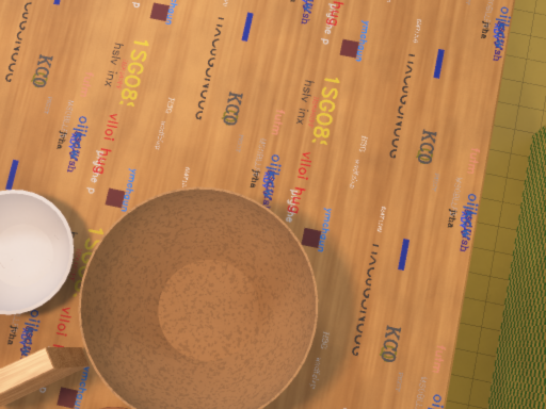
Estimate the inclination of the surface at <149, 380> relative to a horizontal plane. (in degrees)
60 degrees.
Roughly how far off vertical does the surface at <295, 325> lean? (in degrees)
27 degrees.
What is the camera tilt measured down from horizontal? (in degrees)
81 degrees.
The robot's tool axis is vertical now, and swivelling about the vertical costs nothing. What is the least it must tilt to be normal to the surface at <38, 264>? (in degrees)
0 degrees.
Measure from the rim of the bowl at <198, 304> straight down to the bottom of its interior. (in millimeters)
88 mm.
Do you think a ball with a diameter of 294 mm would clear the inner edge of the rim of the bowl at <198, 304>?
No.
